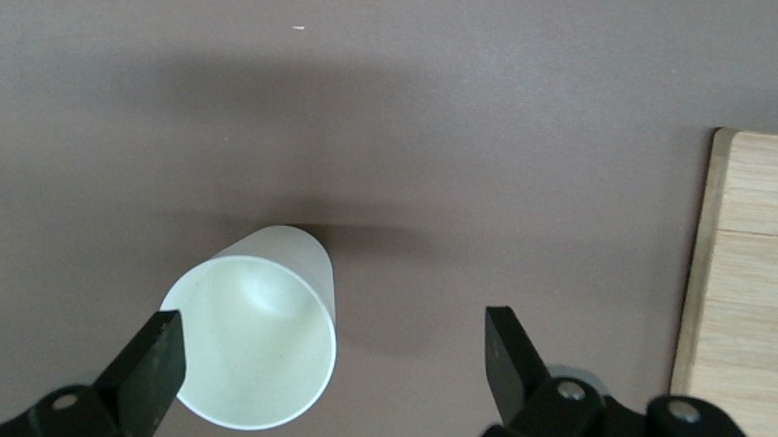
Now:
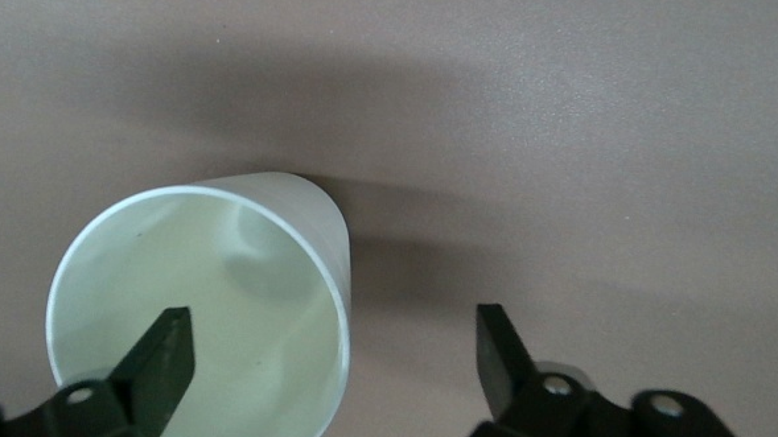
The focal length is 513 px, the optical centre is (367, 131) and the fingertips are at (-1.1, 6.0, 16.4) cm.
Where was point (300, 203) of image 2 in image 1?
[297, 250]
